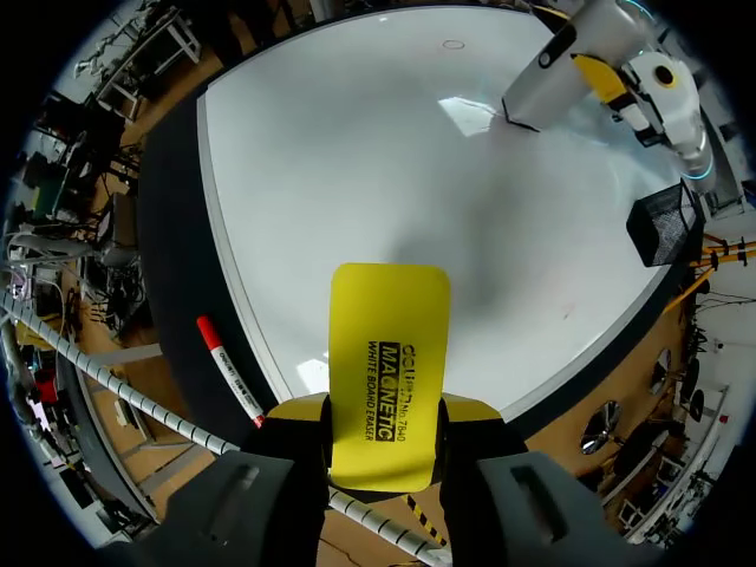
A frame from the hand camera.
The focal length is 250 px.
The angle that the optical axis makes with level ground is 85 deg.
